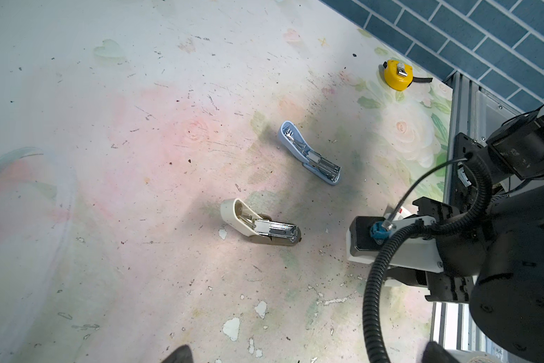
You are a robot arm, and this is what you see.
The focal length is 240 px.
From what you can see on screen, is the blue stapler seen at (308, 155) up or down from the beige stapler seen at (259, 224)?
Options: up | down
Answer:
up
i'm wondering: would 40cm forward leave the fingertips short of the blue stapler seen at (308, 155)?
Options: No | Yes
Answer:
No
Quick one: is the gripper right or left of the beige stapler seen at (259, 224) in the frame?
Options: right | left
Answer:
right
